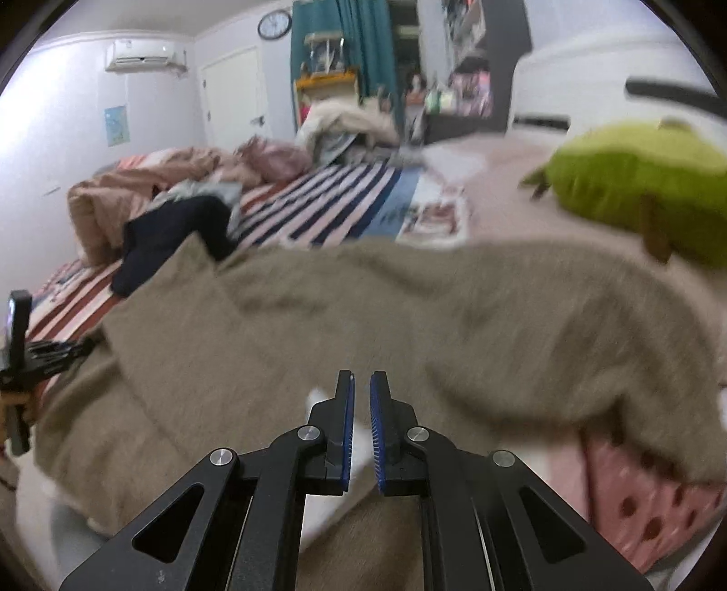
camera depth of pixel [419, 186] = 0.79m
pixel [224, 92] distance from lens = 2.34m
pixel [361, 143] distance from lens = 1.67m
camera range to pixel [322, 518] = 0.13m
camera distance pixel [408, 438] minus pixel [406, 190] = -0.69m
